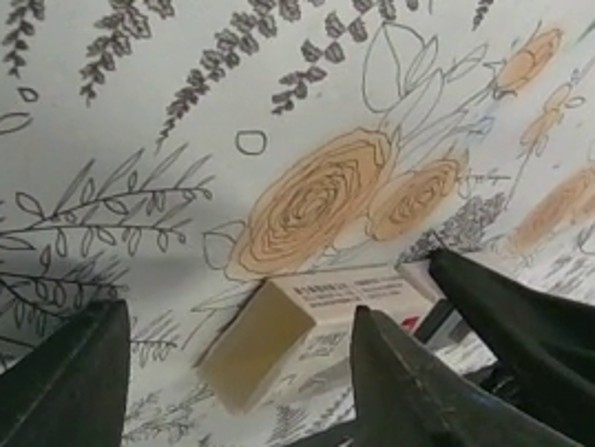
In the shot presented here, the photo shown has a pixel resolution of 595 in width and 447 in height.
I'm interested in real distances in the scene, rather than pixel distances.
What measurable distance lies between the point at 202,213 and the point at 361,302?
0.237 ft

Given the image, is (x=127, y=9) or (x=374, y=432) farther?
(x=374, y=432)

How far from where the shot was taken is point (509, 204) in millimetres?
255

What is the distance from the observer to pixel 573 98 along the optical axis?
0.22 metres

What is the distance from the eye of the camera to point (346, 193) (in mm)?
176

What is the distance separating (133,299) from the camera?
15.2 cm

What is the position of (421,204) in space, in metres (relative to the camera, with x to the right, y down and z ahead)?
(0.029, -0.004, 0.208)

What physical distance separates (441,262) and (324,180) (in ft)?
0.26

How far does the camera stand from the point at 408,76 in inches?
6.13

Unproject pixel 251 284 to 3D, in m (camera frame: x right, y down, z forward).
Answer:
(-0.010, 0.012, 0.179)

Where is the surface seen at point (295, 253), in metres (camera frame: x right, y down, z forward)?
(-0.001, 0.006, 0.182)

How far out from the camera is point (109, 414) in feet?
0.43

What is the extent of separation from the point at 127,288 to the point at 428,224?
0.10 metres

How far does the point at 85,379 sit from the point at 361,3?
67 mm

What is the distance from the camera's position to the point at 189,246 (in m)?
0.15

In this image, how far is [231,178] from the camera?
0.14m

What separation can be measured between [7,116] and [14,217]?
0.02 metres

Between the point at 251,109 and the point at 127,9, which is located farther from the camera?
the point at 251,109

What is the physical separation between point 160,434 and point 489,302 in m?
0.09

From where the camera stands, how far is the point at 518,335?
8.67 inches
